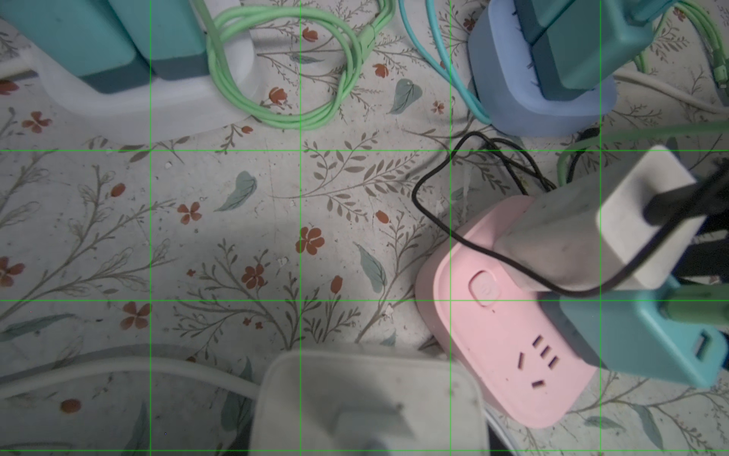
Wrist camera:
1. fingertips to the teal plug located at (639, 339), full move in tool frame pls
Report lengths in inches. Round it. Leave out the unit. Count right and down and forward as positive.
(4, 0, 0)
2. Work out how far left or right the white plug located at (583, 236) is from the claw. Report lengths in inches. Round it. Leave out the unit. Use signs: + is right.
3
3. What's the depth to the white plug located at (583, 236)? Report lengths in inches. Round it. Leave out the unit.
4
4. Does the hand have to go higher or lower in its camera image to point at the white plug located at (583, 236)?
up
